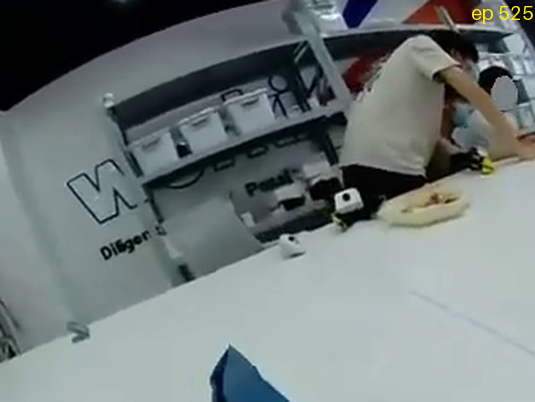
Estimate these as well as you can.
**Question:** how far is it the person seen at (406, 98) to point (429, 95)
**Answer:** 0.3 feet

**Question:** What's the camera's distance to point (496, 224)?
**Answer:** 1.7 feet

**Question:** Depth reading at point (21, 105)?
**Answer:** 7.7 feet

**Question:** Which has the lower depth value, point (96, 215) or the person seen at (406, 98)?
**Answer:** the person seen at (406, 98)

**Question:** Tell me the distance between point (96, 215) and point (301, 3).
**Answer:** 7.7 feet

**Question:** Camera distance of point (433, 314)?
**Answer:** 1.1 feet

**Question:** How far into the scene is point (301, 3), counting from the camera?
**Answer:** 7.4 feet

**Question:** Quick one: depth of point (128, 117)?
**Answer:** 7.6 feet

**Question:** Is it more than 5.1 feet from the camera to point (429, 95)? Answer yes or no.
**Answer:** no

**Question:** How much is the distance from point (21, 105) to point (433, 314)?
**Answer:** 10.7 feet

